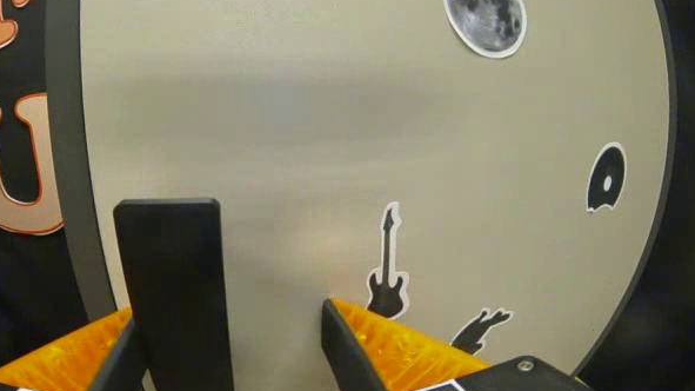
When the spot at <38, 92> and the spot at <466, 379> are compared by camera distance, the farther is the spot at <38, 92>.
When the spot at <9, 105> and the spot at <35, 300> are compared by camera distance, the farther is the spot at <35, 300>.
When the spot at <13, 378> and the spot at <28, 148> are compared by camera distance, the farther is the spot at <28, 148>.
